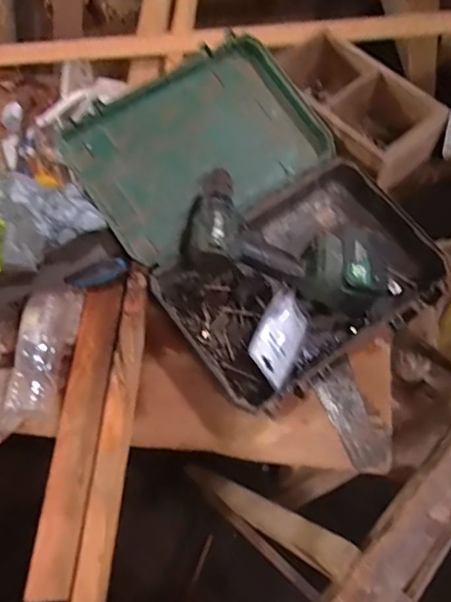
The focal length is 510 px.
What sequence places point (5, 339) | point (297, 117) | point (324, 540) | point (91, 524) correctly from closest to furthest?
point (91, 524) < point (324, 540) < point (5, 339) < point (297, 117)

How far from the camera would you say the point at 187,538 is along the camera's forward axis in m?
1.306

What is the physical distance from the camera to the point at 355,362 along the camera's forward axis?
727mm

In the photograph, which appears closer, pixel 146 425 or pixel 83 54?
pixel 146 425

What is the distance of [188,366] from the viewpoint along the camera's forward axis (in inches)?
28.50

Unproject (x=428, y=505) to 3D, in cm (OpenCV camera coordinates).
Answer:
(24.7, 24.9, 61.5)

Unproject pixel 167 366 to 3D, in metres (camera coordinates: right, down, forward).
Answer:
(-0.085, 0.095, 0.732)

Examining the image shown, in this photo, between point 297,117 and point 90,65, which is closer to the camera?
point 297,117

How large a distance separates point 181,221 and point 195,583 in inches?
37.01

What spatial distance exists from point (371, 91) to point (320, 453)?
58.4cm

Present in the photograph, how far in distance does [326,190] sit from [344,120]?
0.400ft

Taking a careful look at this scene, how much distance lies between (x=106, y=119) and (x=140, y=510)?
106.0cm

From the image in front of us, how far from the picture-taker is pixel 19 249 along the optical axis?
68.1cm

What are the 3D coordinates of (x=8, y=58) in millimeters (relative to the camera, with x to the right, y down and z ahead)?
(-415, -464, 979)

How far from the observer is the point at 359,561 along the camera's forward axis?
593 mm

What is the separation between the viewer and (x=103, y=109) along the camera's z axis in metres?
0.777

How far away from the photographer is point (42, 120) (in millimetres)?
911

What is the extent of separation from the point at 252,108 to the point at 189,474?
0.995m

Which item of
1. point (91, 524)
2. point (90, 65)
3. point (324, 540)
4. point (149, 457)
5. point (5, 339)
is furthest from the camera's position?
point (149, 457)

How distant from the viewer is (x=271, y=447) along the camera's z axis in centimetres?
69.3

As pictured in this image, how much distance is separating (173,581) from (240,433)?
77.7cm

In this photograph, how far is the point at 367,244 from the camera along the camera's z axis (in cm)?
70.8

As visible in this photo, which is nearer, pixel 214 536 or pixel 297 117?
pixel 297 117
